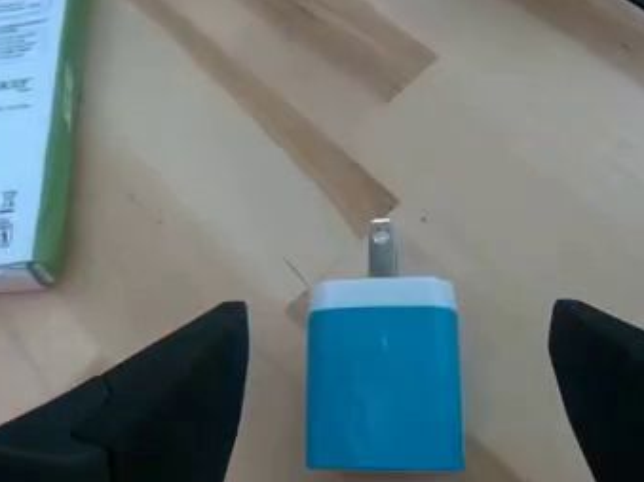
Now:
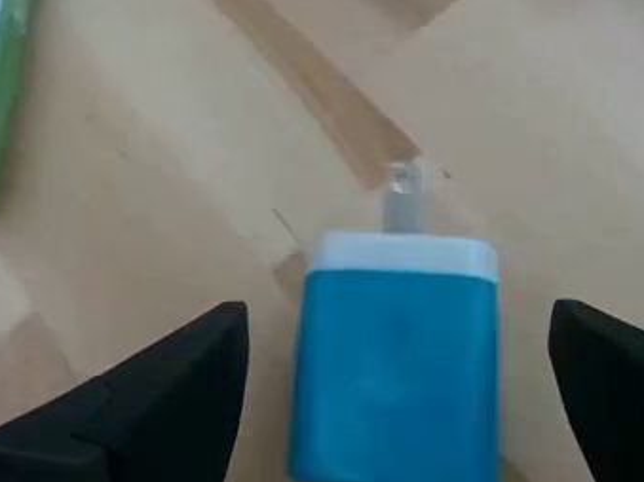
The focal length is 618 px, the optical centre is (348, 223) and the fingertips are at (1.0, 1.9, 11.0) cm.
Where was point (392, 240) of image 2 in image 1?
[374, 283]
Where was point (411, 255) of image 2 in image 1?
[388, 293]
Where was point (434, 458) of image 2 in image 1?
[413, 445]
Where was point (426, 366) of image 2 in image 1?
[404, 378]
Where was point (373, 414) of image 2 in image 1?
[365, 415]
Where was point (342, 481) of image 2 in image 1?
[346, 466]
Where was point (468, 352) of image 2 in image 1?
[435, 365]
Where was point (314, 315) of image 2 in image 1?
[317, 344]
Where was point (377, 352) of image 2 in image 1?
[366, 369]
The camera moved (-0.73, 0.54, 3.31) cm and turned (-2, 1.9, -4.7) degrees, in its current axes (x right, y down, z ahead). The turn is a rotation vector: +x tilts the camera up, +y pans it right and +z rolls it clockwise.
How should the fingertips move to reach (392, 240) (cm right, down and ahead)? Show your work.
Match in image 1: (374, 283)
Lens distortion: small
With the camera's turn undone = (374, 283) rotated by (2, -1.9, 4.7) degrees = (349, 262)
Shift in x = 349 - 392 = -43 px
Pixels from centre = 349 - 348 = 1 px
Depth = (focal length * move right - pixels from centre * move ahead) / shift = (618 * (-0.73) - 1 * 3.31) / (-43) = (-451.14 - 3.31) / (-43) = -454.45 / (-43) = 10.6 cm
Right of the camera = (x - centre x) * depth / focal length = (392 - 348) * 10.6 / 618 = 0.8 cm
Down from the camera = (y - centre y) * depth / focal length = (240 - 223) * 10.6 / 618 = 0.3 cm
Offset = (right, down, depth) - fingertips = (0.8, 0.3, 10.6) - (1.0, 1.9, 11.0) = (-0.2, -1.6, -0.4) cm
Is that point where the fingertips would close? maybe
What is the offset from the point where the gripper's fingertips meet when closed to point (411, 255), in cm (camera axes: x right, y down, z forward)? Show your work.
Match in image 1: (388, 293)
Lens distortion: small
With the camera's turn undone = (388, 293) rotated by (2, -1.9, 4.7) degrees = (362, 273)
Shift in x = 362 - 411 = -49 px
Pixels from centre = 362 - 348 = 14 px
Depth = (focal length * move right - pixels from centre * move ahead) / shift = (618 * (-0.73) - 14 * 3.31) / (-49) = (-451.14 - 46.34) / (-49) = -497.48 / (-49) = 10.2 cm
Right of the camera = (x - centre x) * depth / focal length = (411 - 348) * 10.2 / 618 = 1.0 cm
Down from the camera = (y - centre y) * depth / focal length = (255 - 223) * 10.2 / 618 = 0.5 cm
Offset = (right, down, depth) - fingertips = (1.0, 0.5, 10.2) - (1.0, 1.9, 11.0) = (0.0, -1.4, -0.8) cm
Is that point where the fingertips would close? maybe
